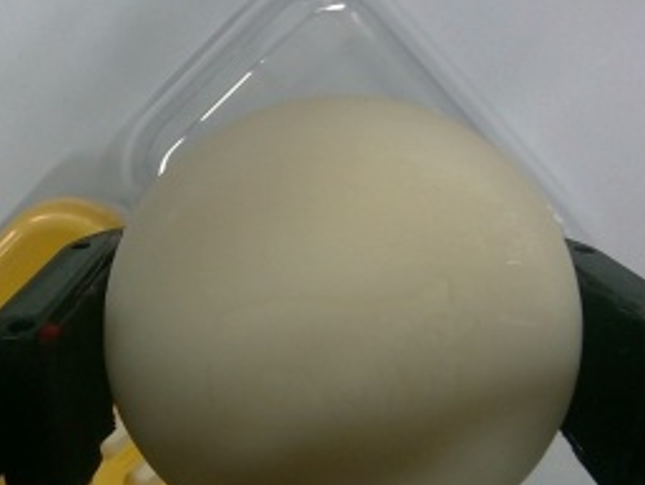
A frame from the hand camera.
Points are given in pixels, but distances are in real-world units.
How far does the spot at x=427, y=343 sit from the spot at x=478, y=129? 120 mm
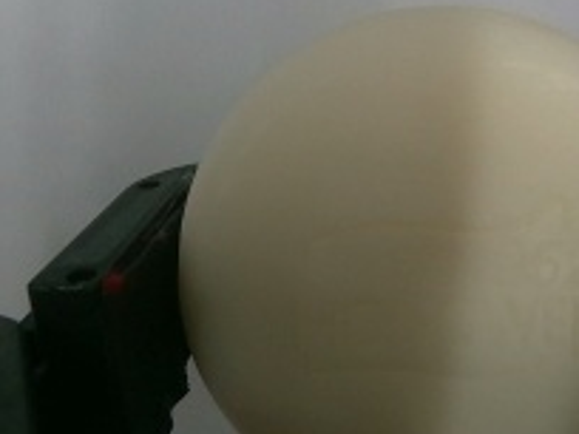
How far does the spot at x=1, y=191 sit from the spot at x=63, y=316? 60 mm
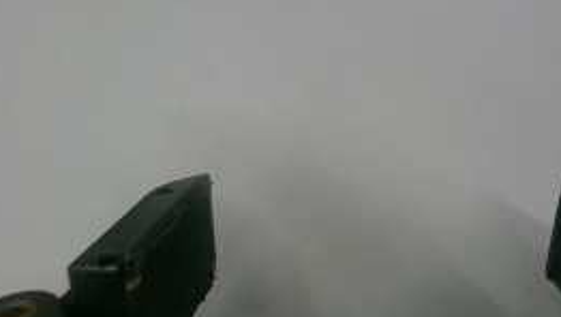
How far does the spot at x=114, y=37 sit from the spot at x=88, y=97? 31 mm
